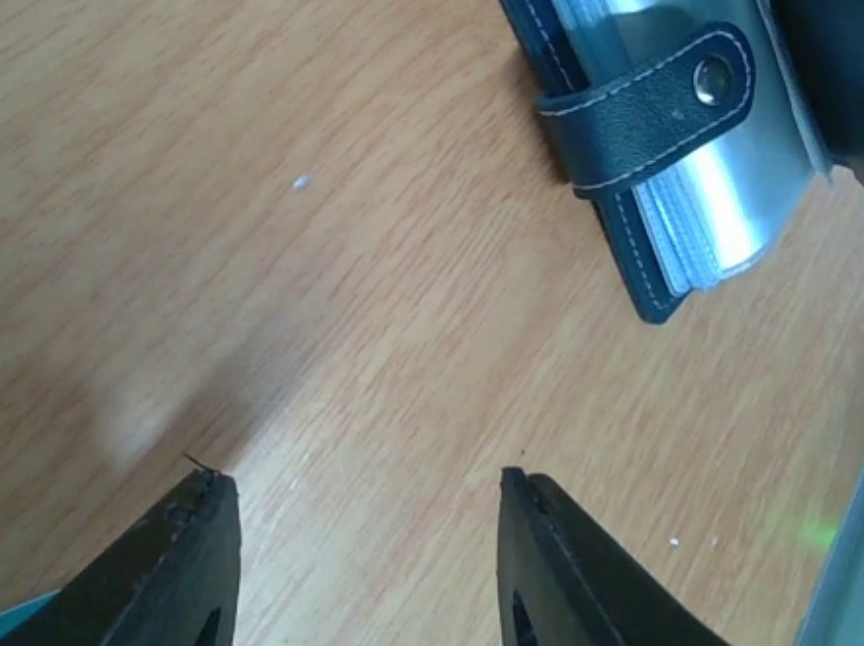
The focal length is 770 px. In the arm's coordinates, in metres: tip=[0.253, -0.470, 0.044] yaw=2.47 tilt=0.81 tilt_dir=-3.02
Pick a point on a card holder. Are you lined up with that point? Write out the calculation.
Card holder: at (861, 49)
Spot straight below the gripper: (253, 474)
Gap right in the image ≈ 0.104 m
Gap up in the image ≈ 0.078 m
Image right, in the arm's axes = (cos(yaw), sin(yaw)) = (cos(2.47), sin(2.47)) = (-0.783, 0.622)
Image up, in the arm's axes = (-sin(yaw), cos(yaw)) = (-0.622, -0.783)
Move = gap right * image right + gap up * image up = 0.104 * (-0.783, 0.622) + 0.078 * (-0.622, -0.783) = (-0.130, 0.004) m
Goal = tip + move = (0.253, -0.470) + (-0.130, 0.004) = (0.123, -0.466) m
Distance to move = sqrt((-0.130)^2 + 0.004^2) = 0.130 m
Lined up (within 0.02 m)? 0.130 >= 0.02, so no
